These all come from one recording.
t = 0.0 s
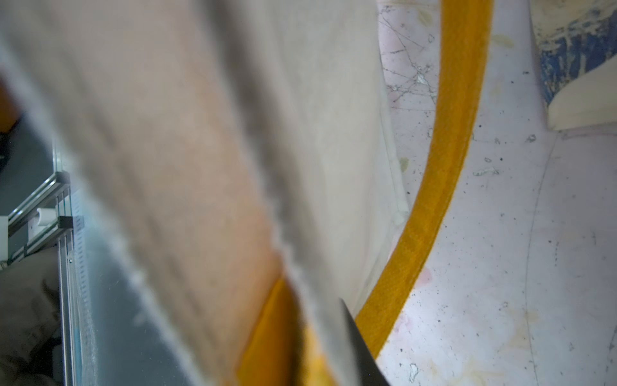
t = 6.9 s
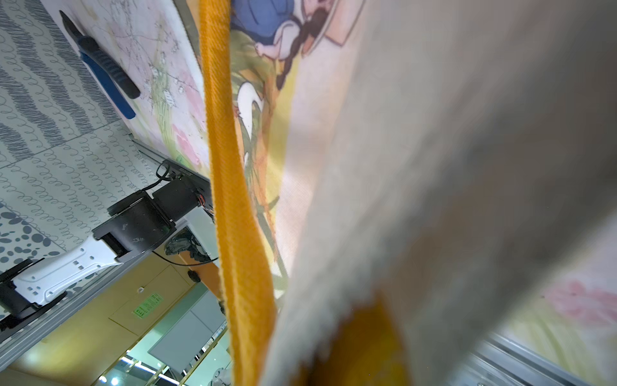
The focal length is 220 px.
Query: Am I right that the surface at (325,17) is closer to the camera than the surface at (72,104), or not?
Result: yes
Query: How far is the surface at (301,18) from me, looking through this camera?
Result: I'd say 0.102 m.
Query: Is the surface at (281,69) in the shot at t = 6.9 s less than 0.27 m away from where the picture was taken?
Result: yes
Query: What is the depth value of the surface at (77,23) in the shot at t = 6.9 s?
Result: 0.330 m from the camera.
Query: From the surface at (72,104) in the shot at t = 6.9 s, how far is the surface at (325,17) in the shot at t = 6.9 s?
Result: 0.657 m
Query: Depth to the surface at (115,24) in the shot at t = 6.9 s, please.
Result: Looks like 0.255 m.
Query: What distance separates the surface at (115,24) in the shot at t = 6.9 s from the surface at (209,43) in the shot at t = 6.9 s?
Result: Roughly 0.237 m.
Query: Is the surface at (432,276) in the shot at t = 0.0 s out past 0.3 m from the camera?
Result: no
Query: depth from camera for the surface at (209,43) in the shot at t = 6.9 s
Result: It's 0.126 m away.
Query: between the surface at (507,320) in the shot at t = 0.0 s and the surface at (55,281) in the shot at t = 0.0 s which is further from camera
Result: The more distant is the surface at (55,281) in the shot at t = 0.0 s.
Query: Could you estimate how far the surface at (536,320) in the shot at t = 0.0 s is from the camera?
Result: I'd say 0.202 m.
